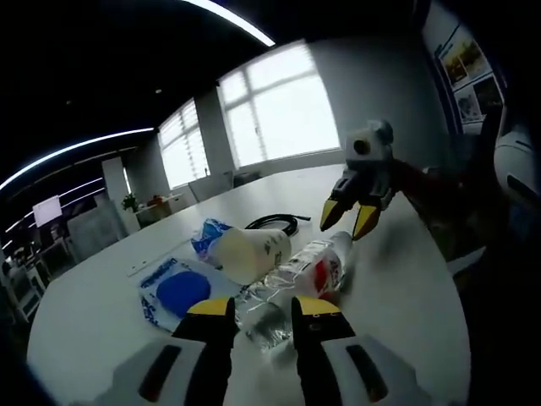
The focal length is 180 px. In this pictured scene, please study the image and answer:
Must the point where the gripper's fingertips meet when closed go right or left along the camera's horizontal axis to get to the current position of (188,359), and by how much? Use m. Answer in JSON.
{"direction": "left", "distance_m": 0.027}

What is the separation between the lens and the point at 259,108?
2.456m

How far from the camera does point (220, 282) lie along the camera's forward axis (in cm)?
22.9

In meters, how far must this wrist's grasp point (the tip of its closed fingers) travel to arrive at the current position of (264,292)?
0.023

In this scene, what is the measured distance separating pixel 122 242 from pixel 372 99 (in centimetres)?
266.4

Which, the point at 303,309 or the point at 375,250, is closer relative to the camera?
the point at 303,309

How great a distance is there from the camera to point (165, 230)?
2.176 feet

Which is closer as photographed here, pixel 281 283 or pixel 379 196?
pixel 281 283

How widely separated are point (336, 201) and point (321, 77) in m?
2.436

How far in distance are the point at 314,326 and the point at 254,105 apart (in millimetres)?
3007

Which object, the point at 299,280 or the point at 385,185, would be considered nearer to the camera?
the point at 299,280

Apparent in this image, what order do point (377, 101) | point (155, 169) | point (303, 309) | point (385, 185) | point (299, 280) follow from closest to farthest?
point (303, 309), point (299, 280), point (385, 185), point (377, 101), point (155, 169)

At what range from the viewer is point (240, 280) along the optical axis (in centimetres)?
21.4

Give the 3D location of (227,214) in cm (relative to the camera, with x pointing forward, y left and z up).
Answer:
(66.9, 15.2, 0.0)

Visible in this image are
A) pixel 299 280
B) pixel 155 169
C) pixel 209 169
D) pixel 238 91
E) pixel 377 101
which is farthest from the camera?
pixel 155 169

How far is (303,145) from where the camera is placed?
92.14 inches

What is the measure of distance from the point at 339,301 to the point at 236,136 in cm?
312.4

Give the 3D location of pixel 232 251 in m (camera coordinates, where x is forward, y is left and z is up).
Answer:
(0.217, 0.045, -0.046)

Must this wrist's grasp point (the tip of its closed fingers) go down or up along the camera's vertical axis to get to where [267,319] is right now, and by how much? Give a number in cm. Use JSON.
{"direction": "down", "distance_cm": 3.3}

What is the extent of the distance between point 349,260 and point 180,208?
368.6cm

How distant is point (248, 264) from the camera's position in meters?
0.203

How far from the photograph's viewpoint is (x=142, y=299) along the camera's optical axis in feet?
0.705

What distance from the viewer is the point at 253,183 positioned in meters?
1.522

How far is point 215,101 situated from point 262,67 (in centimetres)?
110.6

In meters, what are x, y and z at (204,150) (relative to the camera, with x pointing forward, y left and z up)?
(3.321, 1.296, 1.291)

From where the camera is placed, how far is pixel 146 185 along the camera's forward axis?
5.042 m

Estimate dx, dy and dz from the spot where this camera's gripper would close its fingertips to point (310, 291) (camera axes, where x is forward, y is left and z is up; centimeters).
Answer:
(1.8, -4.0, -1.6)
